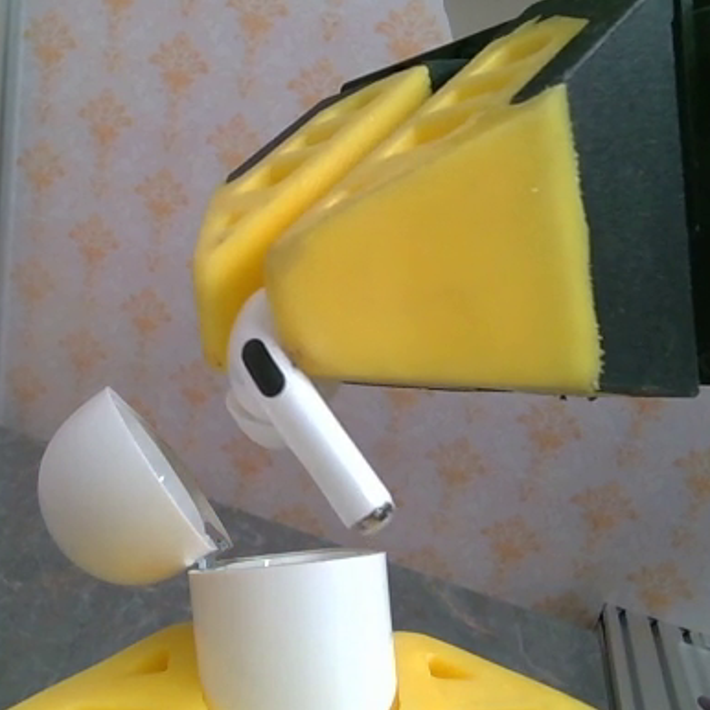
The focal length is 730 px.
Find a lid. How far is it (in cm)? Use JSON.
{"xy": [129, 515], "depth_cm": 7.1}
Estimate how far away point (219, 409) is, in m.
0.772
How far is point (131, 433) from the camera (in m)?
0.073
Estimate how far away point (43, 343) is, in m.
0.817
